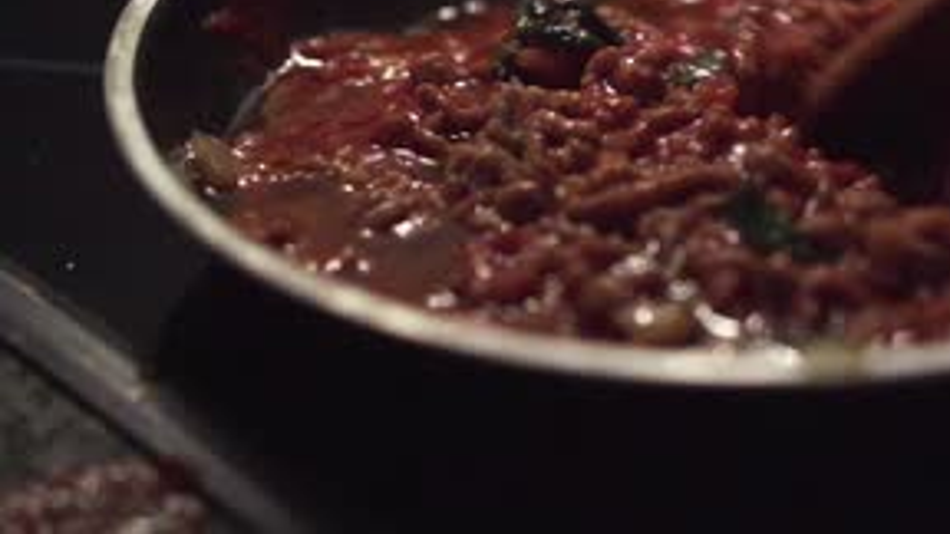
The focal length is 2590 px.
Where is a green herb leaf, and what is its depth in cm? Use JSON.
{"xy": [562, 21], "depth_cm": 53.4}
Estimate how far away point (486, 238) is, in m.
0.475
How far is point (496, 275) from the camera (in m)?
0.464
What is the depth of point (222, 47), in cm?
53.7
